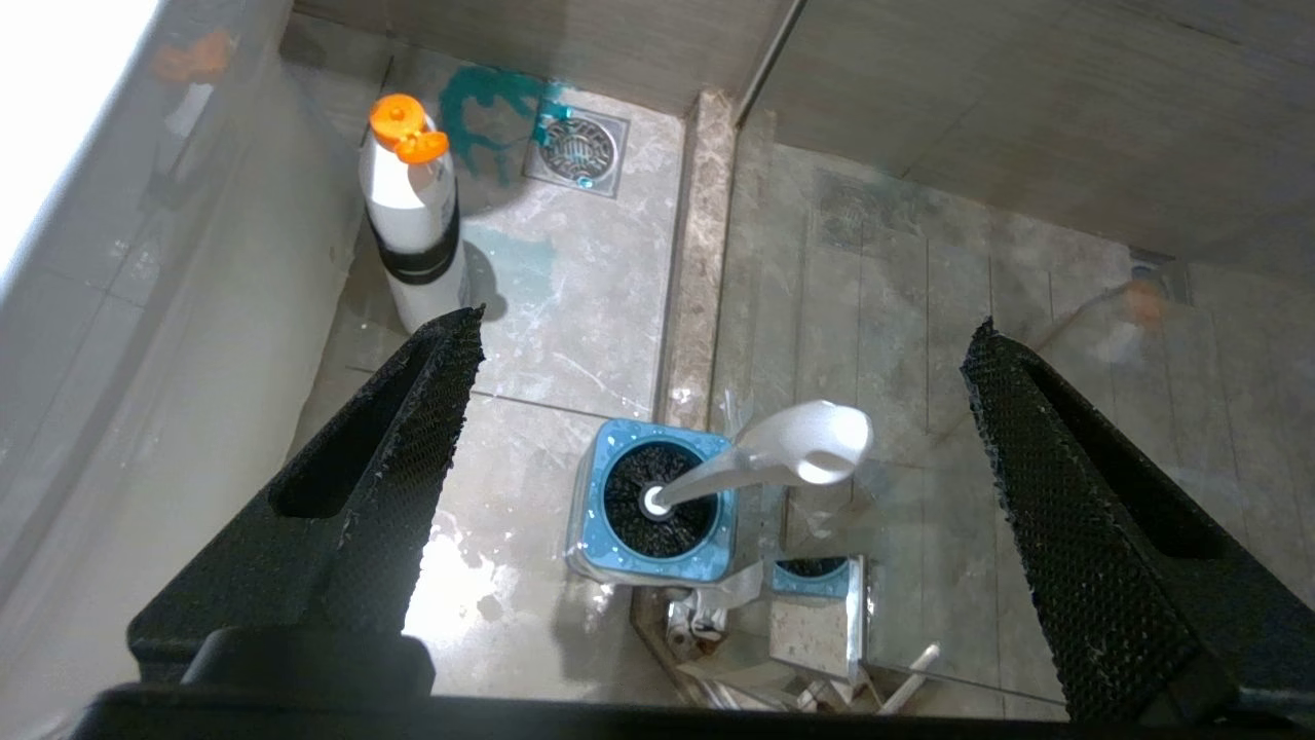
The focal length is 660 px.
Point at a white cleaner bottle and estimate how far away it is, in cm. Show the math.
Pixel: (408, 176)
Edges: (370, 220), (457, 201)
Apparent size = sqrt((457 - 370)^2 + (220 - 201)^2) = 89 px
Real size ≈ 5.7 cm
Distance = focal length * real size / apparent size = 660 * 5.7 / 89 = 42.3 cm
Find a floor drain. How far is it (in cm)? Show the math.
Pixel: (572, 160)
Edges: (546, 141), (620, 159)
Apparent size = sqrt((620 - 546)^2 + (159 - 141)^2) = 76 px
Real size ≈ 8.1 cm
Distance = focal length * real size / apparent size = 660 * 8.1 / 76 = 70.3 cm
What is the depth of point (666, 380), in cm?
62.9
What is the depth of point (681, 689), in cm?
55.8
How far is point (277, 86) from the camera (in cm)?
42.7
